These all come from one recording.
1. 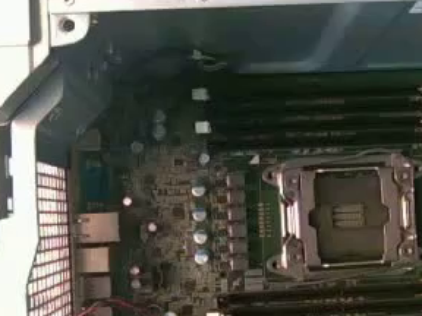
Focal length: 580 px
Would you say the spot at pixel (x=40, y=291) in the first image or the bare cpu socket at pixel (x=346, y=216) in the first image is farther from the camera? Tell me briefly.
The bare cpu socket at pixel (x=346, y=216) in the first image is farther.

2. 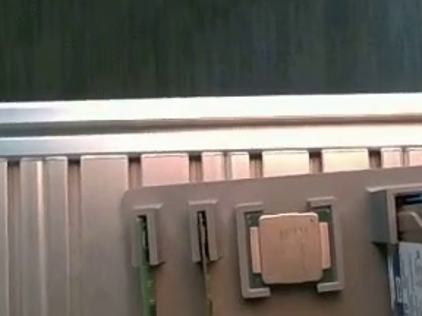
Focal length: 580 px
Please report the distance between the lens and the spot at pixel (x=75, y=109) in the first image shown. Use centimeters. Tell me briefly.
It's 27.5 centimeters away.

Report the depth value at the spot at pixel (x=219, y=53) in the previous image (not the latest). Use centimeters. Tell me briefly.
It's about 32.5 centimeters away.

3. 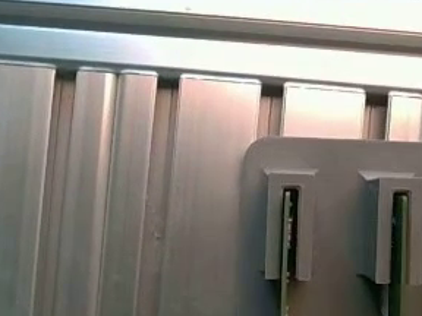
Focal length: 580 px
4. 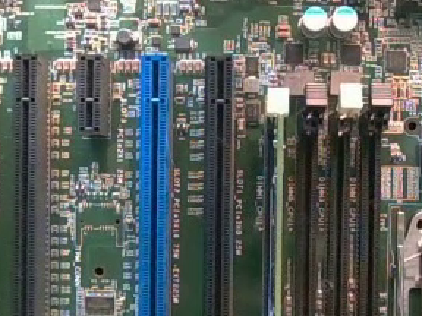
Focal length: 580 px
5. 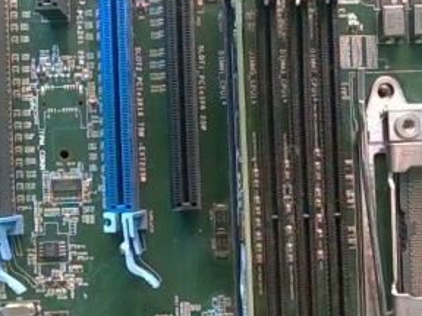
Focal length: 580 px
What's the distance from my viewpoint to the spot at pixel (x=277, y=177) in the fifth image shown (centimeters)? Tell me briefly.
The spot at pixel (x=277, y=177) in the fifth image shown sits about 18.9 centimeters away.

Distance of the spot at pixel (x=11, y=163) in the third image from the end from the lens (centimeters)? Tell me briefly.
About 23.0 centimeters.

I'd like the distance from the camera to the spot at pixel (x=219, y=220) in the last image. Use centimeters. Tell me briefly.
Maybe 19.1 centimeters.

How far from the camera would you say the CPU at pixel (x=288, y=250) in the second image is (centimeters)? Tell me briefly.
About 35.5 centimeters.

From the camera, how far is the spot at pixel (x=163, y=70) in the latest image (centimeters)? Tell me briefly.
Close to 19.5 centimeters.

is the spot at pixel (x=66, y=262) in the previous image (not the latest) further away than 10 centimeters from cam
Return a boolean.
True

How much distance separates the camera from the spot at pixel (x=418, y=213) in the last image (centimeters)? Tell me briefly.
Estimated at 18.6 centimeters.

